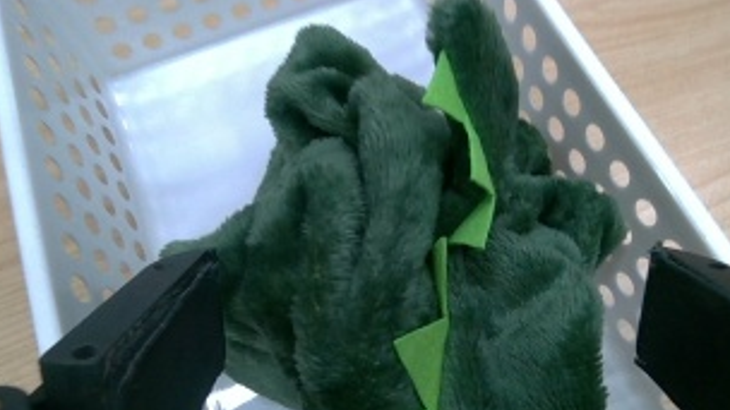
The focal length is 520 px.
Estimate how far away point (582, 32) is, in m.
0.252
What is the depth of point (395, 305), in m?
0.104
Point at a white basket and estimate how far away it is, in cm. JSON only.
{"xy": [138, 46], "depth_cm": 23.2}
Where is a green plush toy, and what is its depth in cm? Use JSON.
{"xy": [414, 250], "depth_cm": 10.9}
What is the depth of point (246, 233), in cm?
13.0
